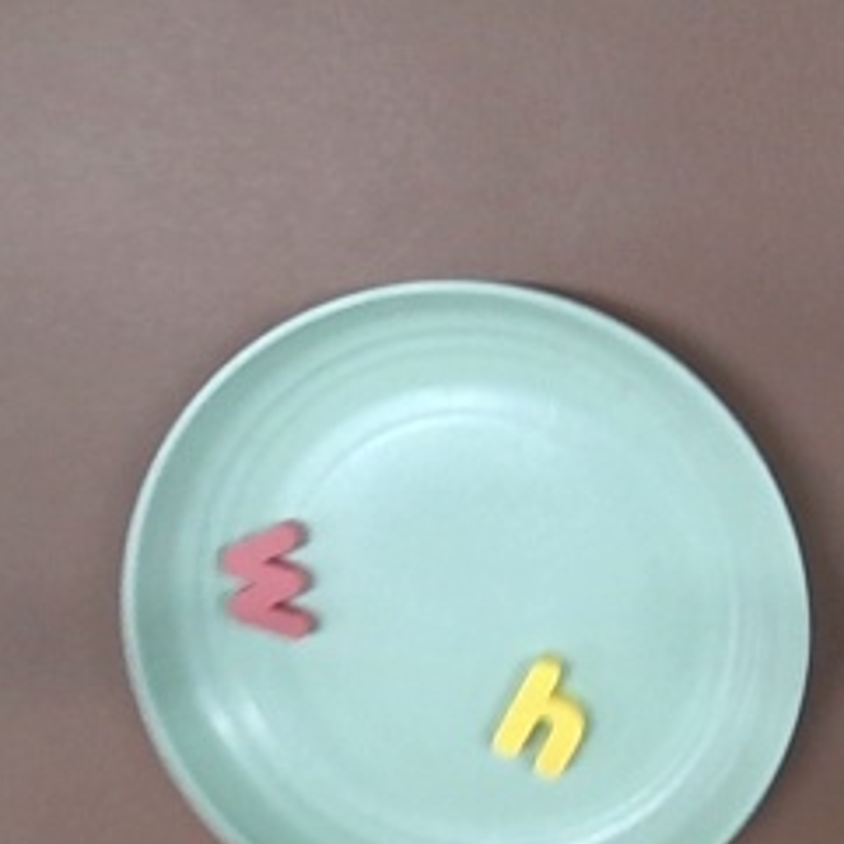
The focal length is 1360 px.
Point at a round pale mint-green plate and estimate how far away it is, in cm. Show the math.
Position in the image: (516, 488)
Edges: (124, 616), (807, 616)
Apparent size = 807 - 124 = 683 px
True size ≈ 20.0 cm
Distance = focal length · true size / apparent size = 1360 · 20.0 / 683 = 39.8 cm
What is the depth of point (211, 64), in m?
0.384
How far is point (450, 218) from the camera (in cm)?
38.8
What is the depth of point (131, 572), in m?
0.397
